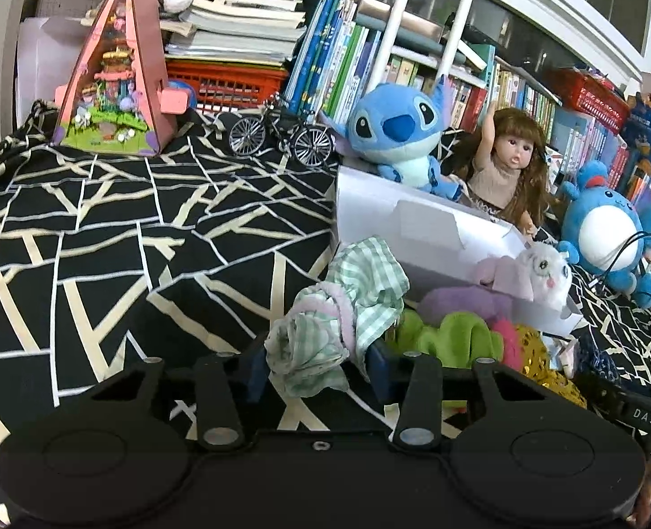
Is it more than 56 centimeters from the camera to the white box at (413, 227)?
No.
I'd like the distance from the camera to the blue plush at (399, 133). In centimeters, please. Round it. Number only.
45
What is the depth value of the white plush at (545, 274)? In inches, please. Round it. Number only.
13
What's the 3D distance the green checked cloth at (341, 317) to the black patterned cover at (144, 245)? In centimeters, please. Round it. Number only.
20
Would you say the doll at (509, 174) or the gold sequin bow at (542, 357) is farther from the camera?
doll
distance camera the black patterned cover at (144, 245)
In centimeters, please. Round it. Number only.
25
